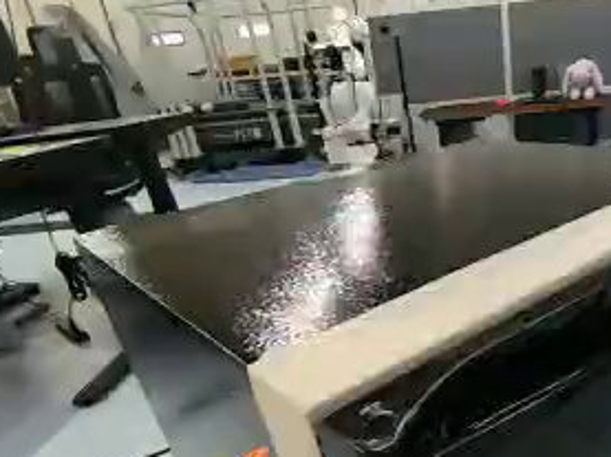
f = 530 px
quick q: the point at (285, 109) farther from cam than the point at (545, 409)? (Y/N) Y
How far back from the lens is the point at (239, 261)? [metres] approximately 0.348 meters
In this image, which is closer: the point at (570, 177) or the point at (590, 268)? the point at (590, 268)
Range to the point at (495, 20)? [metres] approximately 3.295 meters
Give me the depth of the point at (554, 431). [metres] approximately 0.186 meters
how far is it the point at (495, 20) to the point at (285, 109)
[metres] approximately 3.227 meters
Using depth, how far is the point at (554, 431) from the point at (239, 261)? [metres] approximately 0.218 meters
